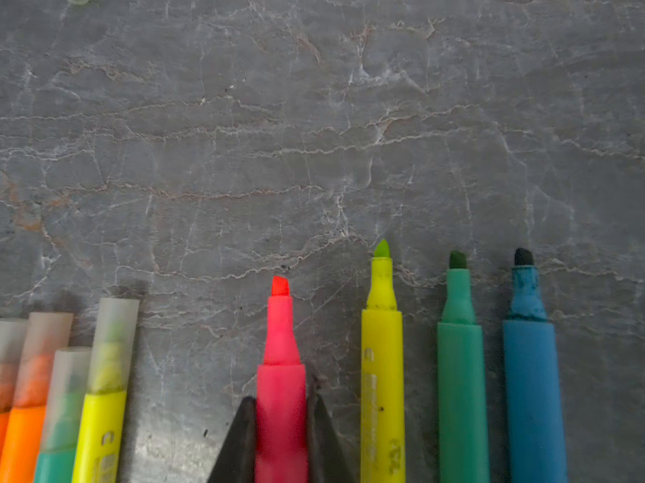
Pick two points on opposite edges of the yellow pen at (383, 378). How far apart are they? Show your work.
Physical span: about 1.5 cm
Edge pixels: (361, 379), (403, 378)
Apparent span = sqrt((403 - 361)^2 + (379 - 378)^2) = 42 px
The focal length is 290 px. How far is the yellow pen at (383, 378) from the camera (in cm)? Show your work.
Distance from the camera = focal length * physical span / apparent span = 290 * 1.5 / 42 = 10.4 cm
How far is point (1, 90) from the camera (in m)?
0.16
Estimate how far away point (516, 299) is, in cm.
11.0
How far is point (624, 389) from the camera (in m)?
0.11
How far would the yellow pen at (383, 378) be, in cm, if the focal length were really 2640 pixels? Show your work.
Distance from the camera = focal length * physical span / apparent span = 2640 * 1.5 / 42 = 94.3 cm
